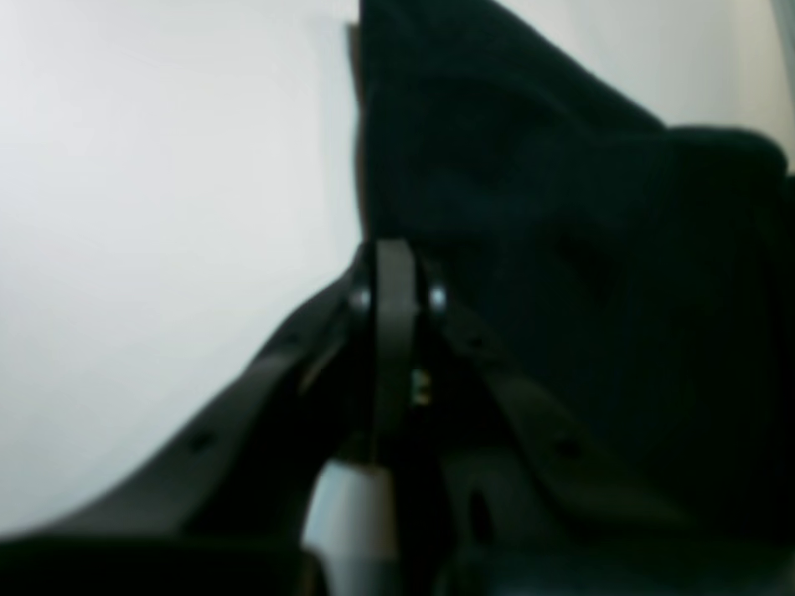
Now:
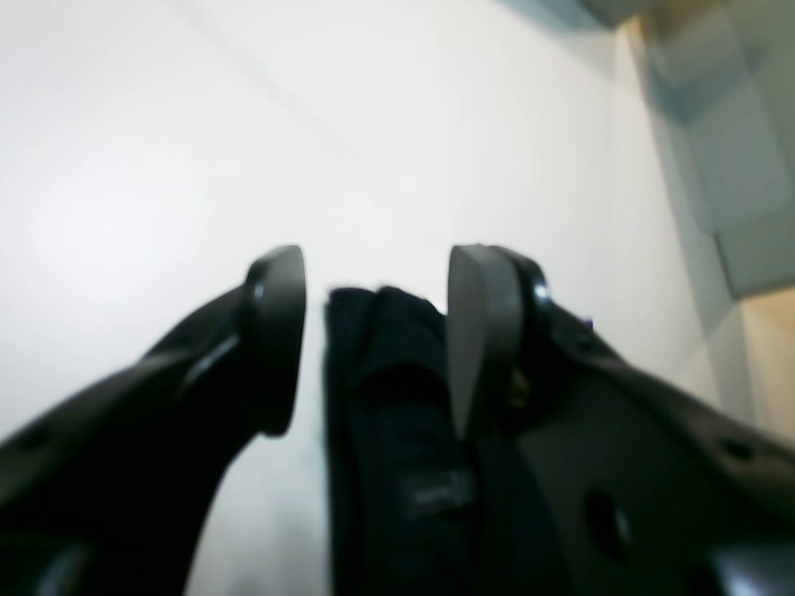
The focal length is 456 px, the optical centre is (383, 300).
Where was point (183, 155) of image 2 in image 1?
out of view
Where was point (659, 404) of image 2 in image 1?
on the gripper
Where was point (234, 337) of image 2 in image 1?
on the gripper
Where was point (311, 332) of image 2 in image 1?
[334, 12]
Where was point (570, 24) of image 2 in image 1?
out of view
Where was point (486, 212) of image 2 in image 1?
out of view
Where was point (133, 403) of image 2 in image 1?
on the gripper
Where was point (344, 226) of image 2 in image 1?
out of view
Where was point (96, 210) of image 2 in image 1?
out of view
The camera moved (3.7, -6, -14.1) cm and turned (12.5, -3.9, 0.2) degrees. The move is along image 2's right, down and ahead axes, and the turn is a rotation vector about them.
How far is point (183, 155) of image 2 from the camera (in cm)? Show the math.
In image 1: out of view, so can't triangulate
Depth by eye ≈ 25.4 cm
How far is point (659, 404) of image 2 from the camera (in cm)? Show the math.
In image 1: it moves with the camera, so can't triangulate
Depth by eye ≈ 6.3 cm
